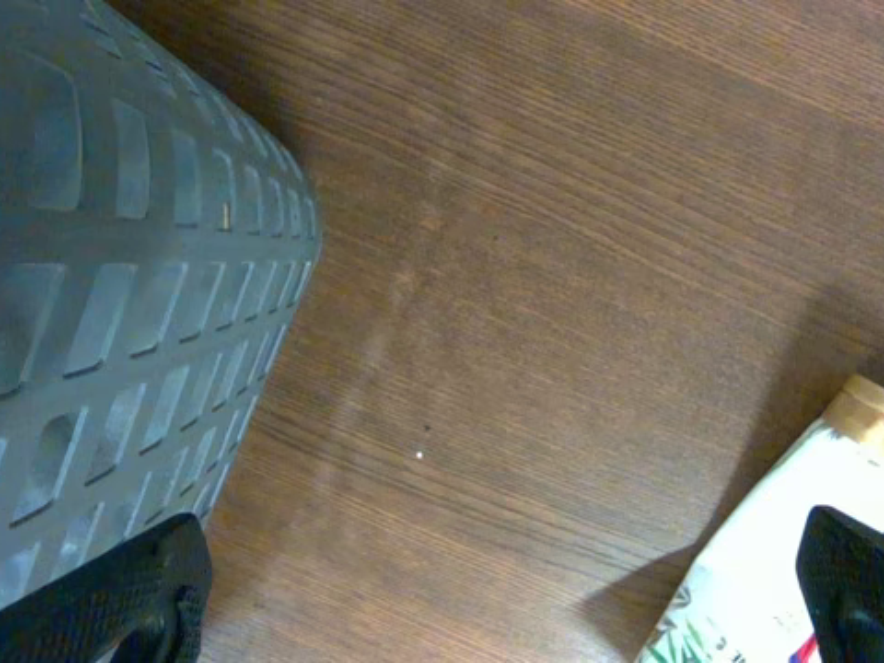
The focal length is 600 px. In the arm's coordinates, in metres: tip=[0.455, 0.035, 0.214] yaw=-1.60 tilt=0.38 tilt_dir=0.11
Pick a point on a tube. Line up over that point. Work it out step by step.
Tube: pixel (851, 468)
Spot straight below the gripper: (528, 364)
Offset right in the picture ≈ 0.147 m
Offset up in the picture ≈ -0.040 m
Picture right, in the arm's axes = (cos(yaw), sin(yaw)) = (cos(-1.60), sin(-1.60)) = (-0.029, -1.000)
Picture up, in the arm's axes = (-sin(yaw), cos(yaw)) = (1.000, -0.029)
Move = offset right × picture right + offset up × picture up = 0.147 × (-0.029, -1.000) + (-0.040) × (1.000, -0.029) = (-0.044, -0.146) m
New position = tip + move = (0.455, 0.035) + (-0.044, -0.146) = (0.411, -0.111) m
Distance to move = √((-0.044)² + (-0.146)²) = 0.152 m
Already lined up (within 0.02 m)? 0.152 ≥ 0.02, so no
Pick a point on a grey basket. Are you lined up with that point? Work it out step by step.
Grey basket: pixel (120, 245)
Spot straight below the gripper: (528, 364)
Offset right in the picture ≈ -0.083 m
Offset up in the picture ≈ 0.049 m
Picture right, in the arm's axes = (cos(yaw), sin(yaw)) = (cos(-1.60), sin(-1.60)) = (-0.029, -1.000)
Picture up, in the arm's axes = (-sin(yaw), cos(yaw)) = (1.000, -0.029)
Move = offset right × picture right + offset up × picture up = -0.083 × (-0.029, -1.000) + 0.049 × (1.000, -0.029) = (0.051, 0.082) m
New position = tip + move = (0.455, 0.035) + (0.051, 0.082) = (0.506, 0.117) m
Distance to move = √(0.051² + 0.082²) = 0.097 m
Lined up (within 0.02 m)? 0.097 ≥ 0.02, so no
